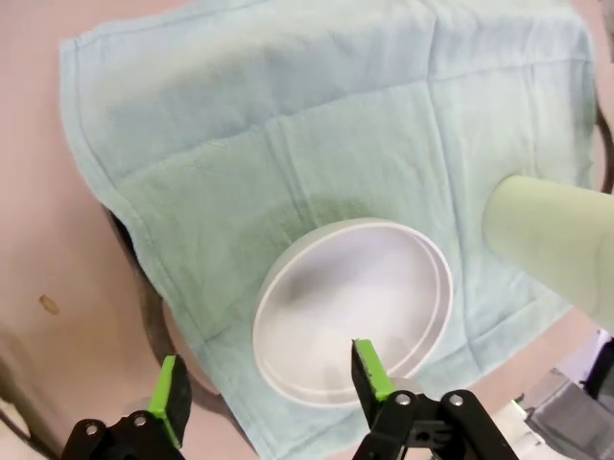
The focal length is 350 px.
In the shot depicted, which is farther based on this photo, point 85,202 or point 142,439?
point 85,202

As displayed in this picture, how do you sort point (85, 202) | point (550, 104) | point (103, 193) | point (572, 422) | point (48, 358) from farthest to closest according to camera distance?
point (572, 422) > point (550, 104) > point (48, 358) > point (85, 202) > point (103, 193)

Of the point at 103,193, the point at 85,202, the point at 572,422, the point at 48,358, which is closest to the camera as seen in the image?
the point at 103,193

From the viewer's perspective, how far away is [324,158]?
7.57 inches

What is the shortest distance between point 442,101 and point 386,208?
0.080m

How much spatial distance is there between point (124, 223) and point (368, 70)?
0.498ft

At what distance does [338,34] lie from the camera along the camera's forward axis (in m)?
0.157

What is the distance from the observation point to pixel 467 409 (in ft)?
0.297

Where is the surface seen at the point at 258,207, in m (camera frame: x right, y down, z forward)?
(-0.022, -0.016, 0.192)

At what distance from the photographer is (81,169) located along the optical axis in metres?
0.142

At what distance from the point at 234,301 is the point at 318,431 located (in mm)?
139

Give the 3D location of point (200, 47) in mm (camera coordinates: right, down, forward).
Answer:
(-50, -97, 155)

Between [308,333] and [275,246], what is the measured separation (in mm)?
60

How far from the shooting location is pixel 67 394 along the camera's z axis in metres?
0.206

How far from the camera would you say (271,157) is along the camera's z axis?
0.185 meters

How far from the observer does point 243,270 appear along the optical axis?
0.658ft

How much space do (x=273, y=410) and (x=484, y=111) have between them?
0.264 meters

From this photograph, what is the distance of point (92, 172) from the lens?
0.145m

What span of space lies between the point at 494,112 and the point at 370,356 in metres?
0.195

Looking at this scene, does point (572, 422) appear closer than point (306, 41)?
No

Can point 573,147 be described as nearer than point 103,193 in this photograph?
No

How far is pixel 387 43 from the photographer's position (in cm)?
16.6

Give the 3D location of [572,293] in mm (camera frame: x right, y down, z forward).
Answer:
(164, 34, 162)
